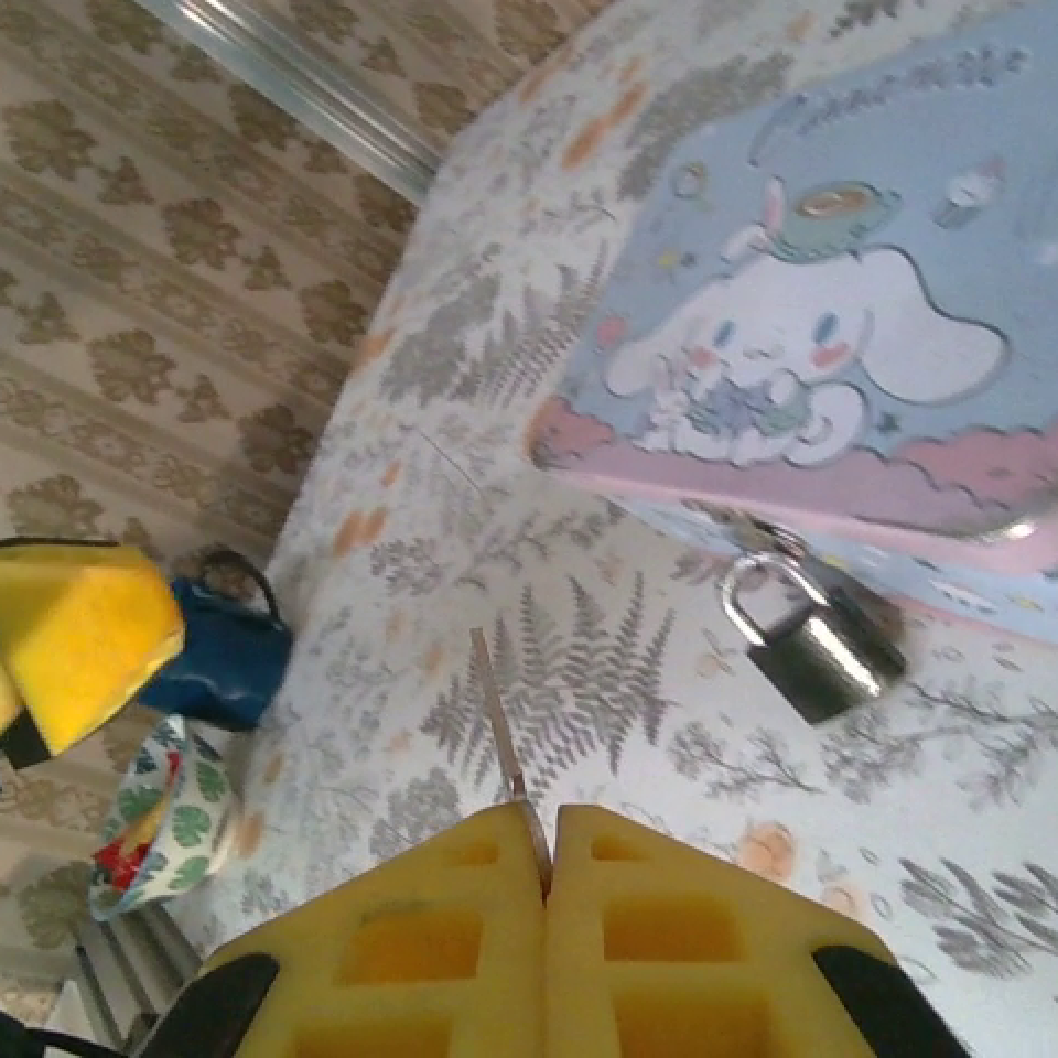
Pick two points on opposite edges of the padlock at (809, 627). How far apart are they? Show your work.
Actual size ≈ 3.1 cm
Edges: (761, 672), (845, 594)
Size in the image = √((845 − 761)² + (672 − 594)²) = 115 px
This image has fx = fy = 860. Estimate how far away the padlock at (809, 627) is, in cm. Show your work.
Distance = focal length × actual size ÷ size in the image = 860 × 3.1 ÷ 115 = 23.2 cm
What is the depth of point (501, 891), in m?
0.073
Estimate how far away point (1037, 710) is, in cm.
19.9
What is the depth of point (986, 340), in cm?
16.2
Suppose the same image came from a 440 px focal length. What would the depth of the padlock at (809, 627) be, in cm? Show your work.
Distance = focal length × actual size ÷ size in the image = 440 × 3.1 ÷ 115 = 11.9 cm
